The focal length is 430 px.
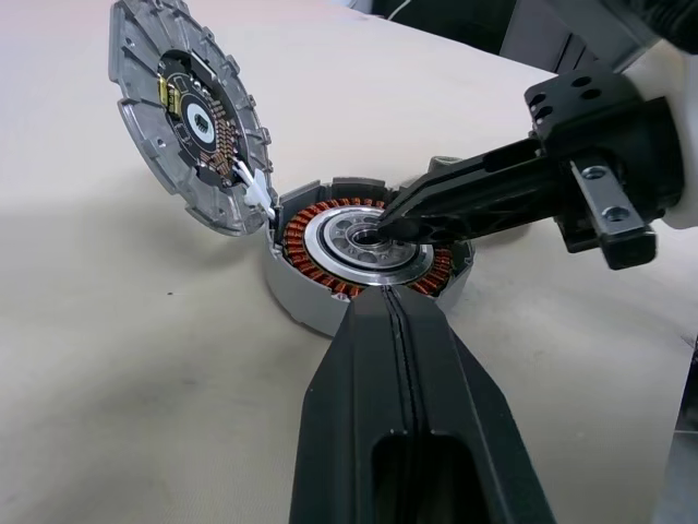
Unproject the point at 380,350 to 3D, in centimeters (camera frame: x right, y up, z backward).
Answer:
(0.5, -1.4, -6.9)

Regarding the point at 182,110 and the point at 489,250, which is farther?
the point at 489,250

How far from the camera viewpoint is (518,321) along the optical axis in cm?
19.5

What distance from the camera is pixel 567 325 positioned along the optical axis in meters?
0.197

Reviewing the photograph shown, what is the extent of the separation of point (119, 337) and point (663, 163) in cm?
19.1

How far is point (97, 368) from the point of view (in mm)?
147

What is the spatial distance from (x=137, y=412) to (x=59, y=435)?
22 millimetres

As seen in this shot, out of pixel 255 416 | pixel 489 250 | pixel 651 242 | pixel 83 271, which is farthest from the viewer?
pixel 489 250

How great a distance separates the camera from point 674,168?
12.8 centimetres

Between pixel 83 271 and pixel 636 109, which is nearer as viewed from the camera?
pixel 636 109

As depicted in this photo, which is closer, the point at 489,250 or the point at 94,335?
the point at 94,335

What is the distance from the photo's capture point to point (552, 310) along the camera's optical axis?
8.02 inches

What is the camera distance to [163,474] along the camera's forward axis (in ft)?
0.407

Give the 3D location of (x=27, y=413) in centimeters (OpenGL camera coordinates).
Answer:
(-9.9, -4.6, -13.2)

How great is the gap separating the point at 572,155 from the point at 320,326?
0.348 feet

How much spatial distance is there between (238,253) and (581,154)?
148 mm

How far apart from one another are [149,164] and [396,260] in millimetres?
100

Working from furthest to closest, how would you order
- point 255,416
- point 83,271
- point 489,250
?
point 489,250 → point 83,271 → point 255,416

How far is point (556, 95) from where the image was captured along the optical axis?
0.482 ft

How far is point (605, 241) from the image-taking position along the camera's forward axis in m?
0.113

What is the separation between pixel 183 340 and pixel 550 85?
16.4cm

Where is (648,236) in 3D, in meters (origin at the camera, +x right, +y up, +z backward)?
(0.078, 0.007, -0.110)

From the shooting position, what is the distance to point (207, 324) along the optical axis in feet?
0.557
